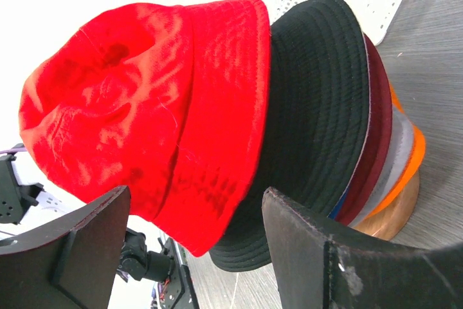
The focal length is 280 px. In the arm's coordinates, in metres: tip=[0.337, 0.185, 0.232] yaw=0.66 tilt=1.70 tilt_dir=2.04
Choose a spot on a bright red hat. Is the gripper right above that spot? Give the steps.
Bright red hat: pixel (143, 109)
Where the gripper would land: (421, 300)
Gap right in the picture: about -0.008 m
Gap up in the picture: about 0.067 m
Picture right, in the arm's axes = (cos(yaw), sin(yaw)) = (cos(0.66), sin(0.66)) = (0.790, 0.613)
Picture up, in the arm's axes = (-sin(yaw), cos(yaw)) = (-0.613, 0.790)
Move = gap right * picture right + gap up * picture up = -0.008 * (0.790, 0.613) + 0.067 * (-0.613, 0.790) = (-0.047, 0.048) m
Goal = tip + move = (0.337, 0.185) + (-0.047, 0.048) = (0.290, 0.233) m
Length of the move = sqrt((-0.047)^2 + 0.048^2) = 0.067 m
Lined up (within 0.02 m)? 0.067 >= 0.02, so no
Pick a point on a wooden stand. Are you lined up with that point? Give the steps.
Wooden stand: pixel (384, 224)
Where the gripper would land: (421, 300)
Gap right in the picture: about 0.016 m, after correcting for the viewing angle (in raw pixels, the point is left of the landing spot)
Gap up in the picture: about 0.056 m
Picture right, in the arm's axes = (cos(yaw), sin(yaw)) = (cos(0.66), sin(0.66)) = (0.790, 0.613)
Picture up, in the arm's axes = (-sin(yaw), cos(yaw)) = (-0.613, 0.790)
Move = gap right * picture right + gap up * picture up = 0.016 * (0.790, 0.613) + 0.056 * (-0.613, 0.790) = (-0.022, 0.054) m
Goal = tip + move = (0.337, 0.185) + (-0.022, 0.054) = (0.315, 0.239) m
Length of the move = sqrt((-0.022)^2 + 0.054^2) = 0.058 m
Lined up (within 0.02 m)? 0.058 >= 0.02, so no
